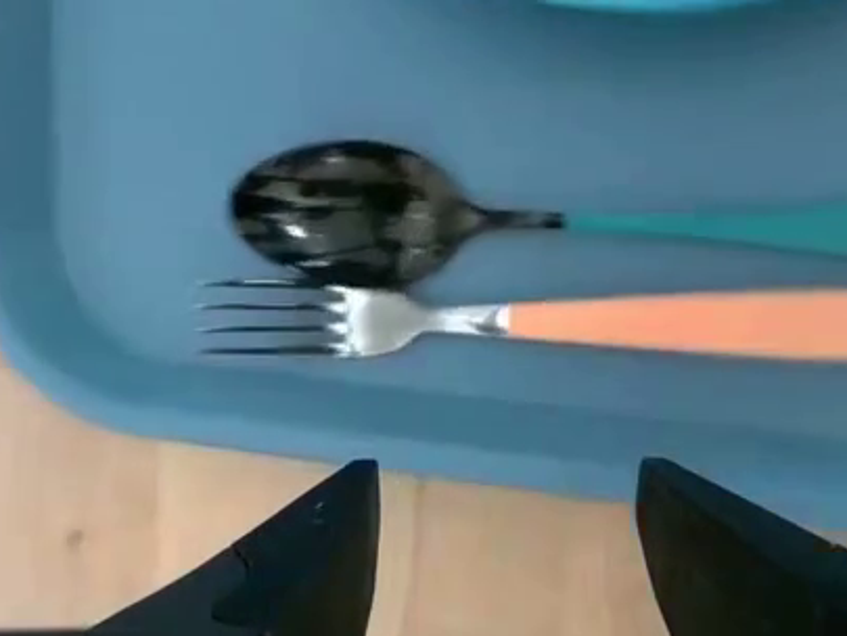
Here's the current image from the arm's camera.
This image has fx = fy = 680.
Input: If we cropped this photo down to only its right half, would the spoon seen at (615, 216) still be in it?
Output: yes
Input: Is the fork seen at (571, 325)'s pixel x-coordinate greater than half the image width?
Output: yes
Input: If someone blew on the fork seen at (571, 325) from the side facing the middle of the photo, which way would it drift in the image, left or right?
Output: right
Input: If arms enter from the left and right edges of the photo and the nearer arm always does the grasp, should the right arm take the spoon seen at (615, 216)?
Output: yes
